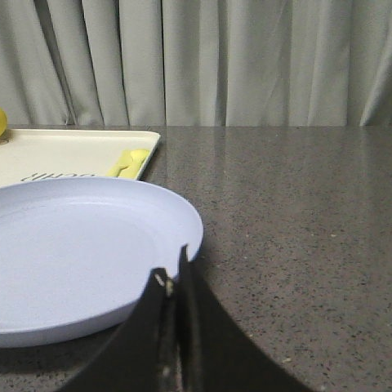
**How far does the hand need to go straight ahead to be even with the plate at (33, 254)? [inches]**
7.3 in

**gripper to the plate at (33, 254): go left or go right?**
left

